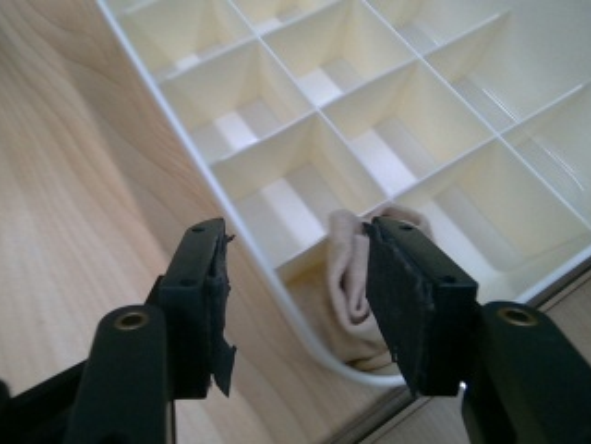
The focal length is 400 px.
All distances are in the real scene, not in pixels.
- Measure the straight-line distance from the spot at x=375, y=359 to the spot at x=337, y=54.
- around 19.0 centimeters
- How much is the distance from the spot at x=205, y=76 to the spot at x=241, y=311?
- around 12.8 centimeters
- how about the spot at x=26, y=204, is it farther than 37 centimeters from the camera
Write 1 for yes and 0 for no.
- 0
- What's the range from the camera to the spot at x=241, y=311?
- around 20.8 centimeters
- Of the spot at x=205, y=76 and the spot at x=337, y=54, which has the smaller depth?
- the spot at x=205, y=76
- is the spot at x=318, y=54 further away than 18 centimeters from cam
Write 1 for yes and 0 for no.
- 1
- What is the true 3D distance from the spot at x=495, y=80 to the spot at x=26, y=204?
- around 29.5 centimeters
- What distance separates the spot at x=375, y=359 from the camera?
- around 19.4 centimeters
